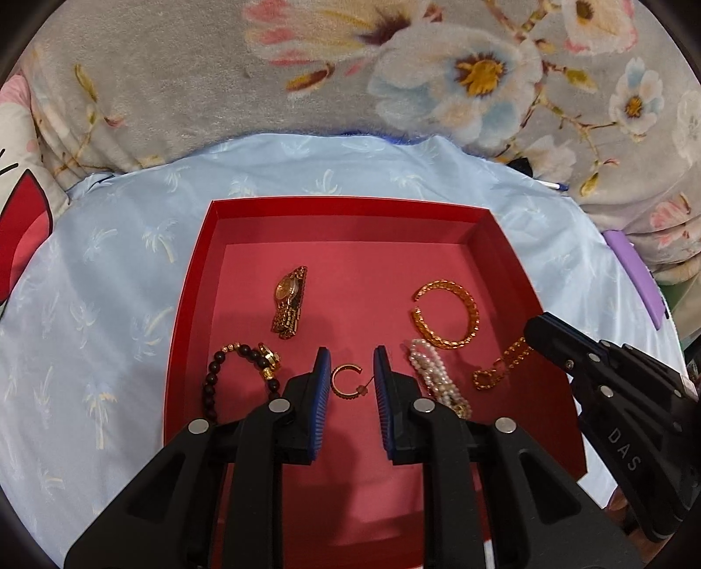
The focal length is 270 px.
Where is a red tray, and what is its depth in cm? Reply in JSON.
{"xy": [196, 279], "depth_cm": 15.4}
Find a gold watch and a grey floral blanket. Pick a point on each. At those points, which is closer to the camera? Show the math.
Gold watch: pixel (289, 301), depth: about 18.4 cm
Grey floral blanket: pixel (307, 87), depth: about 24.0 cm
Compare the depths: 18.4 < 24.0
Closer to the camera: gold watch
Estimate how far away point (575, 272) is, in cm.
25.4
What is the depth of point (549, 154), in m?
0.318
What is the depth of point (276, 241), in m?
0.221
